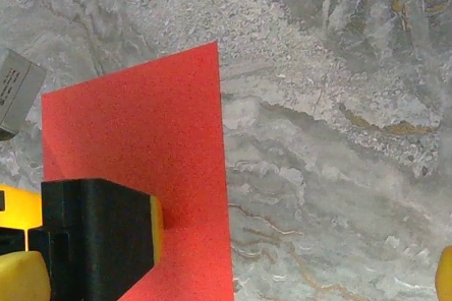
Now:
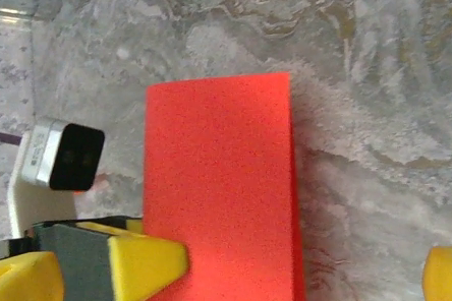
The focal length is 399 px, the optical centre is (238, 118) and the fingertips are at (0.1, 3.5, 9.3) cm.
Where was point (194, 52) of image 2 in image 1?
out of view
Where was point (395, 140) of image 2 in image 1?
[374, 100]
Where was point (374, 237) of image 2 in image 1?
[333, 207]
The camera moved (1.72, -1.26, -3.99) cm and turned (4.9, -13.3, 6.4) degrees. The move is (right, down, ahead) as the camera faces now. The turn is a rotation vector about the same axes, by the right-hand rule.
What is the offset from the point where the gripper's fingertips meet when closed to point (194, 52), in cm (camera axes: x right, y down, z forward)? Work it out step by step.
Same point in image 1: out of view, so can't triangulate
Depth by eye ≈ 32.2 cm
Right of the camera = (x - centre x) * depth / focal length = (194 - 238) * 32.2 / 399 = -3.6 cm
Down from the camera = (y - centre y) * depth / focal length = (52 - 118) * 32.2 / 399 = -5.3 cm
Offset = (right, down, depth) - fingertips = (-3.6, -5.3, 32.2) - (0.1, 3.5, 9.3) = (-3.7, -8.8, 22.9) cm
Between the fingers? no
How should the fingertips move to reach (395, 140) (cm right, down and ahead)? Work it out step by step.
Same point in image 1: (374, 100)
Lens distortion: small
Corrected for the turn = (374, 100) rotated by (-4.9, 13.3, -6.4) degrees = (487, 112)
Parallax in x = 487 - 395 = 92 px
Pixels from centre = 487 - 238 = 249 px
Depth = (focal length * move right - pixels from centre * move ahead) / parallax = (399 * 1.72 - 249 * (-3.99)) / 92 = (686.28 - (-993.51)) / 92 = 1679.79 / 92 = 18.3 cm
Right of the camera = (x - centre x) * depth / focal length = (395 - 238) * 18.3 / 399 = 7.2 cm
Down from the camera = (y - centre y) * depth / focal length = (140 - 118) * 18.3 / 399 = 1.0 cm
Offset = (right, down, depth) - fingertips = (7.2, 1.0, 18.3) - (0.1, 3.5, 9.3) = (7.1, -2.5, 9.0) cm
Between the fingers? no
